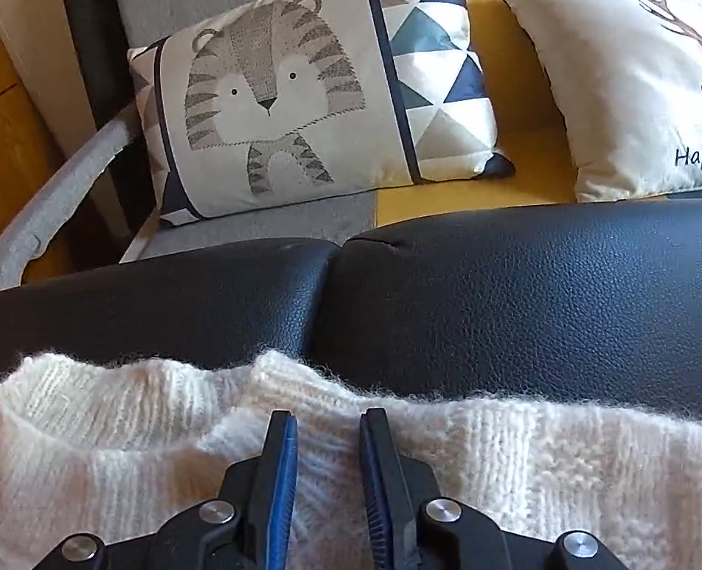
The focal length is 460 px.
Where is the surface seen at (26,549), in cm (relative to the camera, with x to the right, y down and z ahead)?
(-10.4, 8.5, 9.9)

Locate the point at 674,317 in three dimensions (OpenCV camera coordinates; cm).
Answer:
(12.5, 1.1, 14.2)

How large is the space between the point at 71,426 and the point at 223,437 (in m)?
0.061

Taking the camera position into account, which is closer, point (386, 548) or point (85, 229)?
point (386, 548)

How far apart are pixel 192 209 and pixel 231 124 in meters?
0.146

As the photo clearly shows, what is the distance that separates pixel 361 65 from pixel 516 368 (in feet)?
1.611

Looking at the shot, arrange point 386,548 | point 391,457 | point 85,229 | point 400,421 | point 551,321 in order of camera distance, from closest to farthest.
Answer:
point 386,548 < point 391,457 < point 400,421 < point 551,321 < point 85,229

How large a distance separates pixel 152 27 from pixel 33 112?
0.658 metres

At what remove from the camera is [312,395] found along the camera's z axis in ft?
0.414

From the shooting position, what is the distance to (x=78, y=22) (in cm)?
69.1

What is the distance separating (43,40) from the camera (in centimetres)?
86.0

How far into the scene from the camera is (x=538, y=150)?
1.965ft

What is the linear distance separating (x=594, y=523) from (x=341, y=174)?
53.9cm

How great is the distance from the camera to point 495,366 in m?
0.147

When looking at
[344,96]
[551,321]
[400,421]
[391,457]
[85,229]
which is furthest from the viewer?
[85,229]

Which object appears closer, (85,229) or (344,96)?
(344,96)

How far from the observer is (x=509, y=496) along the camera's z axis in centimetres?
10.0

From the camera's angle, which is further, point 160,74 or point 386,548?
point 160,74

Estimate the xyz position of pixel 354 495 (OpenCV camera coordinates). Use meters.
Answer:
(0.001, 0.053, 0.107)

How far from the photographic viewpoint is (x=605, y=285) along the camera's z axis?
0.523 ft

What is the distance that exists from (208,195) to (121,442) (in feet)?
1.775

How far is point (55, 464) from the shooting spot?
11.8 centimetres

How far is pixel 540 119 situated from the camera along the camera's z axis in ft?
2.050
